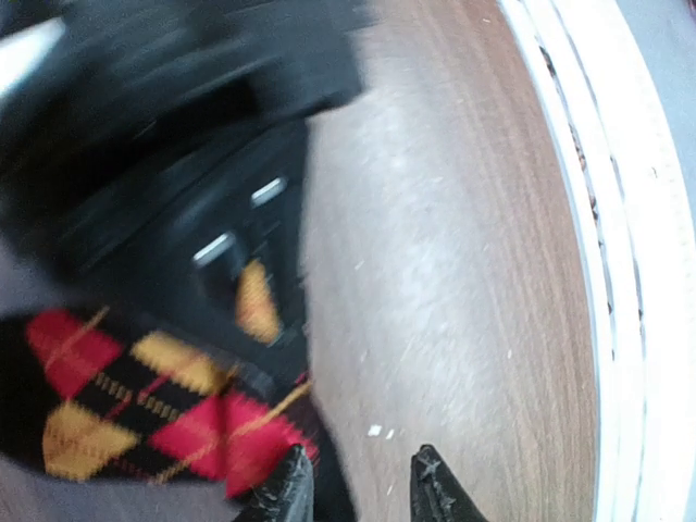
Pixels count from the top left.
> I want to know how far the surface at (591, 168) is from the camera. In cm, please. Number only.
17.0
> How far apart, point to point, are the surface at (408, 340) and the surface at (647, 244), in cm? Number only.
16.7
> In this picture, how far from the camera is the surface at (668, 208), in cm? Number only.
18.1
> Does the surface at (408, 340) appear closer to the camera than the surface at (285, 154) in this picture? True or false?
false
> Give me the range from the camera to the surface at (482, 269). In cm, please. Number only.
15.4
